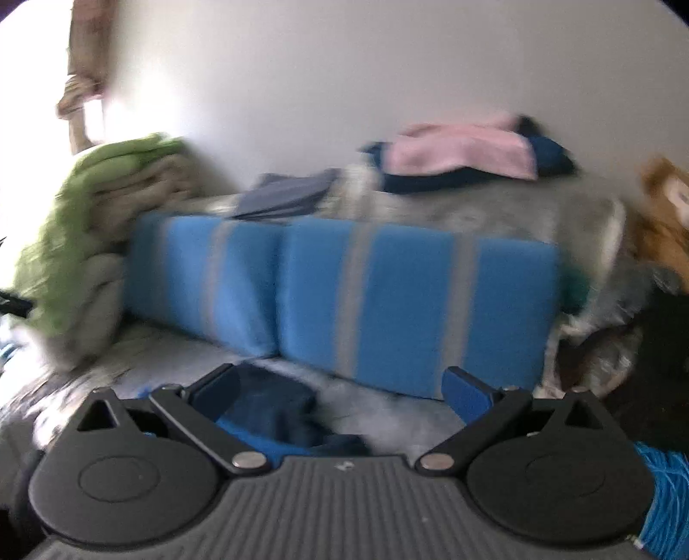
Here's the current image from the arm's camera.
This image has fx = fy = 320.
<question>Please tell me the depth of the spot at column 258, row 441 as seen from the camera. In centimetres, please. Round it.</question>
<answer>51 cm.</answer>
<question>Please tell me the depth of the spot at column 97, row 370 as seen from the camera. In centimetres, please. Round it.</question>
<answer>72 cm.</answer>
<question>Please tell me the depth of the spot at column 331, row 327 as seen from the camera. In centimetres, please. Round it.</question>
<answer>69 cm.</answer>
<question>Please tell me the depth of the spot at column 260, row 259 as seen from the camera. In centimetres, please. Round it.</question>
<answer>75 cm.</answer>
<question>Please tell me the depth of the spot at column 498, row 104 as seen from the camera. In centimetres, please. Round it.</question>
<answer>61 cm.</answer>
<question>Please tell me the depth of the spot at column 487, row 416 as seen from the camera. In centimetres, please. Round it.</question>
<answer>7 cm.</answer>
